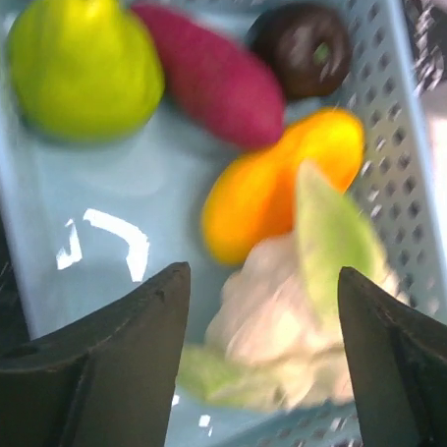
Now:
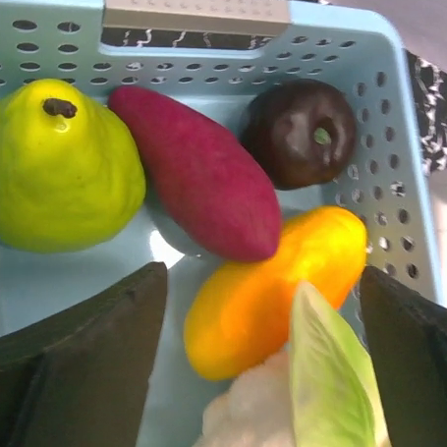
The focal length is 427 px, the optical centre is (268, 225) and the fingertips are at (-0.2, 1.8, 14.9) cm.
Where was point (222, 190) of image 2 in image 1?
[232, 83]
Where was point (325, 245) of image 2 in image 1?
[326, 137]
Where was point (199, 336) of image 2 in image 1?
[216, 217]
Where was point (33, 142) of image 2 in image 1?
[70, 20]
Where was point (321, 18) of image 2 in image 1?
out of view
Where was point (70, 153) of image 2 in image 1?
[98, 33]
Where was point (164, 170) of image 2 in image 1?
[179, 69]
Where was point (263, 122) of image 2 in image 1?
[269, 39]
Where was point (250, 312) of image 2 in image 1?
[259, 194]
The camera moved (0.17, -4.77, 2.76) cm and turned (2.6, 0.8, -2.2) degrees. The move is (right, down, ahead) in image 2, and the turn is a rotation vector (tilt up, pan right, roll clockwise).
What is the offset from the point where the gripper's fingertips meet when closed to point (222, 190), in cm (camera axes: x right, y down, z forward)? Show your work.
Match in image 1: (232, 83)
Lens distortion: small
With the camera's turn undone = (232, 83) rotated by (-2.6, -0.8, 2.2) degrees = (232, 103)
Shift in y = 103 - 190 = -87 px
Pixels from centre = 103 - 225 = -122 px
Depth = (focal length * move down - pixels from centre * move ahead) / shift = (427 * (-4.77) - (-122) * 2.76) / (-87) = (-2036.79 - (-336.72)) / (-87) = -1700.07 / (-87) = 19.5 cm
Right of the camera = (x - centre x) * depth / focal length = (222 - 268) * 19.5 / 427 = -2.1 cm
Down from the camera = (y - centre y) * depth / focal length = (190 - 225) * 19.5 / 427 = -1.6 cm
Offset = (right, down, depth) - fingertips = (-2.1, -1.6, 19.5) - (-0.2, 1.8, 14.9) = (-1.9, -3.4, 4.6) cm
Between the fingers? no
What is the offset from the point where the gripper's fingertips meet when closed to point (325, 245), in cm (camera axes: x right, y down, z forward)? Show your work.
Match in image 1: (326, 137)
Lens distortion: small
With the camera's turn undone = (326, 137) rotated by (-2.6, -0.8, 2.2) degrees = (322, 159)
Shift in y = 159 - 245 = -86 px
Pixels from centre = 159 - 225 = -66 px
Depth = (focal length * move down - pixels from centre * move ahead) / shift = (427 * (-4.77) - (-66) * 2.76) / (-86) = (-2036.79 - (-182.16)) / (-86) = -1854.63 / (-86) = 21.6 cm
Right of the camera = (x - centre x) * depth / focal length = (325 - 268) * 21.6 / 427 = 2.9 cm
Down from the camera = (y - centre y) * depth / focal length = (245 - 225) * 21.6 / 427 = 1.0 cm
Offset = (right, down, depth) - fingertips = (2.9, 1.0, 21.6) - (-0.2, 1.8, 14.9) = (3.1, -0.8, 6.7) cm
Between the fingers? no
